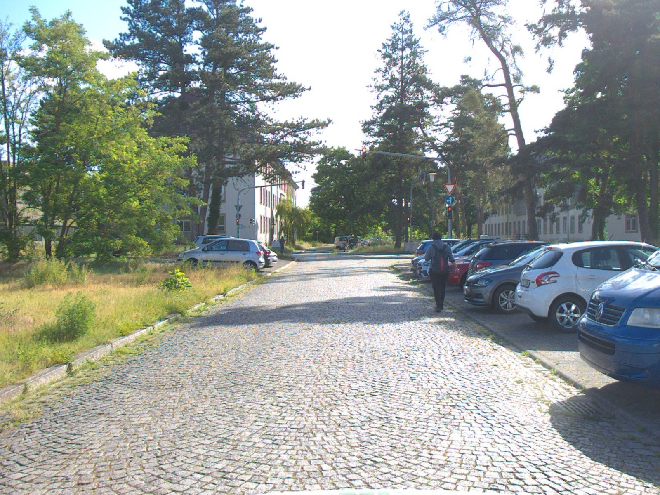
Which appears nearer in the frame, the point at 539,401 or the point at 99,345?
the point at 539,401

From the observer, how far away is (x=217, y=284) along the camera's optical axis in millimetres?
20040

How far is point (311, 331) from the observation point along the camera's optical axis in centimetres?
1088

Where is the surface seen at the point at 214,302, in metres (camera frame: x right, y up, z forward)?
(-2.86, -1.29, 16.68)

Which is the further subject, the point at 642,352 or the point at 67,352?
the point at 67,352

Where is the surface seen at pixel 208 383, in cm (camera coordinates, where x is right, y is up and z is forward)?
(-132, -140, 730)

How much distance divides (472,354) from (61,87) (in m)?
23.9

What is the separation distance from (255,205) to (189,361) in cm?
7006

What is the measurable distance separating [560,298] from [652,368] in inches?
212

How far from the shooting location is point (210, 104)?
4542cm

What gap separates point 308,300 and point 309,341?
6883 mm

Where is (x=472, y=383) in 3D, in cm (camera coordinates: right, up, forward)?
(157, -142, 726)

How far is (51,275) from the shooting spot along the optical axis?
66.1 ft

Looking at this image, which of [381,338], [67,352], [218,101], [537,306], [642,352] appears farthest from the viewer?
[218,101]

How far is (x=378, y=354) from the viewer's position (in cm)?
881

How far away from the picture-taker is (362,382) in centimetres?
733

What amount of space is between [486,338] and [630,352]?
15.9 ft

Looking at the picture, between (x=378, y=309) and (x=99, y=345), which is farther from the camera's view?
(x=378, y=309)

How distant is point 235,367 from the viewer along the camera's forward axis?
8.17 meters

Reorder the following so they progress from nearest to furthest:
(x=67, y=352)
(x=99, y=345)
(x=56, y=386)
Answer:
1. (x=56, y=386)
2. (x=67, y=352)
3. (x=99, y=345)

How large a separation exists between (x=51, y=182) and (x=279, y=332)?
17609 mm

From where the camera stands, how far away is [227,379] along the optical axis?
7411mm

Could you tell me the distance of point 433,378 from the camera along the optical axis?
23.9 ft
